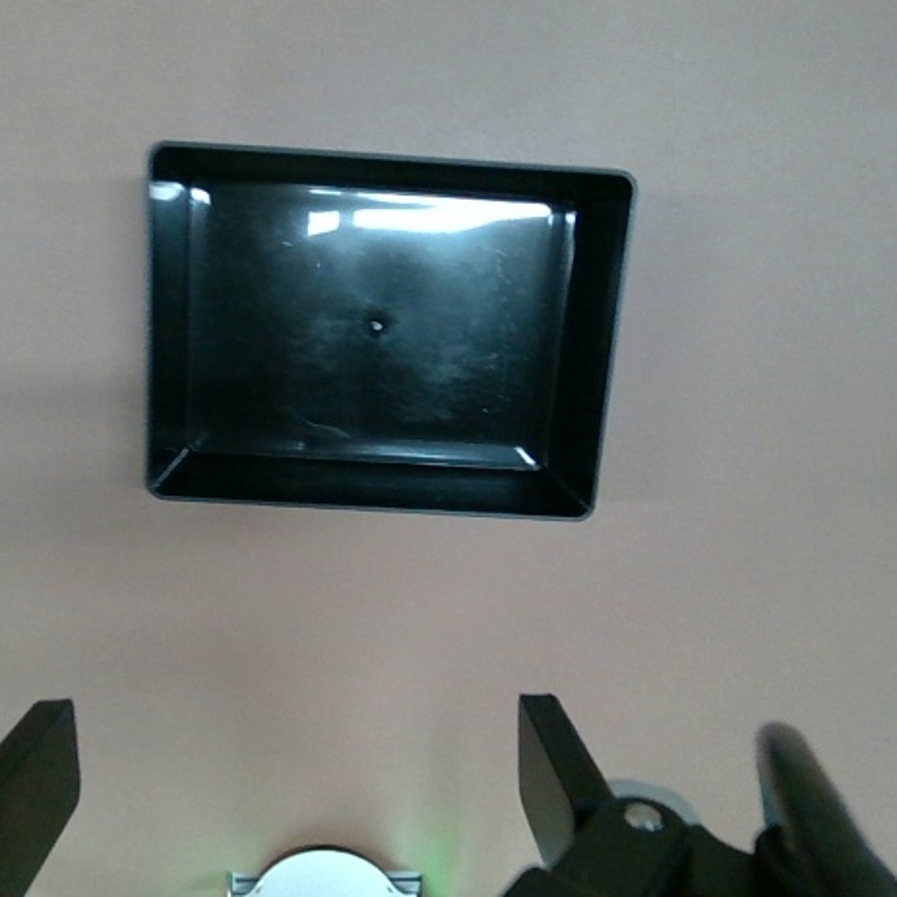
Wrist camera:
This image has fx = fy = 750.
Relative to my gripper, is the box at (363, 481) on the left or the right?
Right.
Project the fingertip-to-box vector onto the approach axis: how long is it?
Around 16.9 inches.
